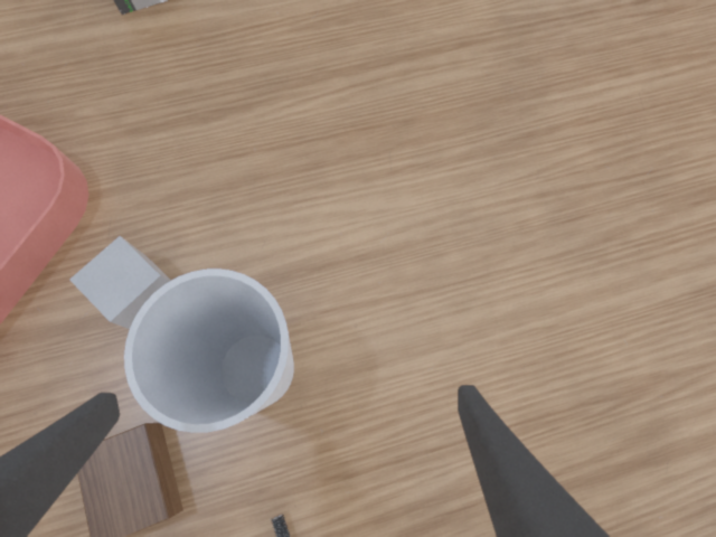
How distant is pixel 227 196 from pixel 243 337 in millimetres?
101

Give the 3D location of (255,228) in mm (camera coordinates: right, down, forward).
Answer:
(-70, -27, 308)

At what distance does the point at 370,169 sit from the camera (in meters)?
0.323

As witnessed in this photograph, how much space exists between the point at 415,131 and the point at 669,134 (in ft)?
0.616

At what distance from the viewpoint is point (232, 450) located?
0.265 metres

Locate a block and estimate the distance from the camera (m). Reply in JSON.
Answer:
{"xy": [129, 483], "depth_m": 0.239}

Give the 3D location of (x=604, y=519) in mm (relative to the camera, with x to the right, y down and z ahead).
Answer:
(140, 142, 257)

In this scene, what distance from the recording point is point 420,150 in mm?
328

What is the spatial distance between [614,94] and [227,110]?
29.3cm

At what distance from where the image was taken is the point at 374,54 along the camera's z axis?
35.4cm

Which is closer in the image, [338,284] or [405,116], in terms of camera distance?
[338,284]

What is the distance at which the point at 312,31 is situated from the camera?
14.17 inches

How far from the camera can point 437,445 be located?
26.8 centimetres

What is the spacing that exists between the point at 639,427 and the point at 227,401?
0.798 ft

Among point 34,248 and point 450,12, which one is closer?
point 34,248

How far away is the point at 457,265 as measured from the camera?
302mm

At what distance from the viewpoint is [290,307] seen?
29.2 cm

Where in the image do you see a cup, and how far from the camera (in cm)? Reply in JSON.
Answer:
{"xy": [208, 351], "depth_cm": 25.5}
